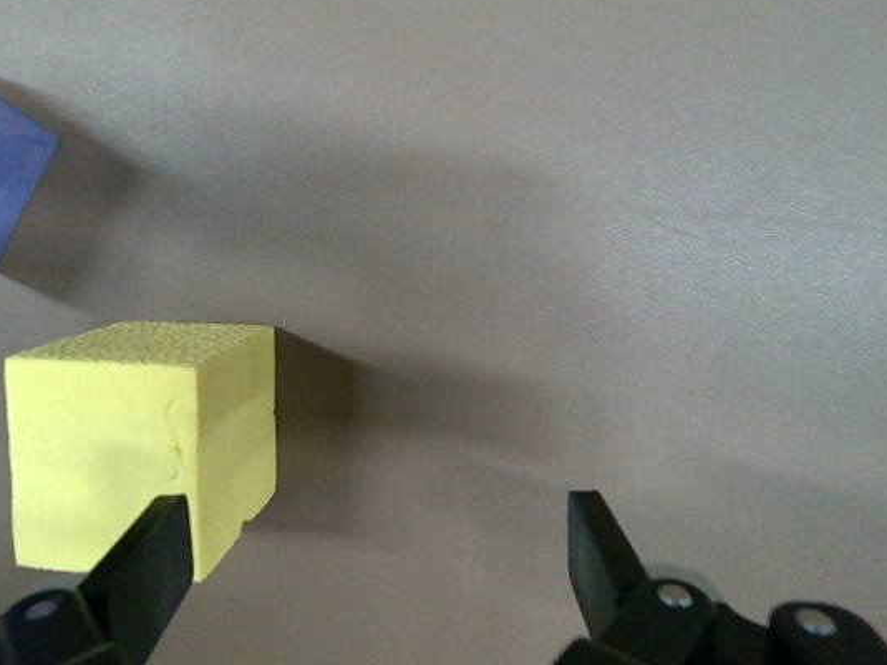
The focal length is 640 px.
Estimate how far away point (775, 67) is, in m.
0.199
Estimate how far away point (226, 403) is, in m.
0.191
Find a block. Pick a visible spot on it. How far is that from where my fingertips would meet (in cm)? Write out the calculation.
Where the fingertips would meet: at (381, 503), depth ≈ 16.4 cm
Block: at (126, 412), depth ≈ 17.5 cm
Forward = object depth - fingertip depth = 17.5 - 16.4 = 1.1 cm
Right of the fingertips ≈ -7.0 cm
Down from the fingertips ≈ -2.1 cm
Straight-line distance = √(forward² + right² + down²) = √(1.1² + (-7.0)² + (-2.1)²) = 7.4 cm
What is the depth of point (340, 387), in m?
0.228
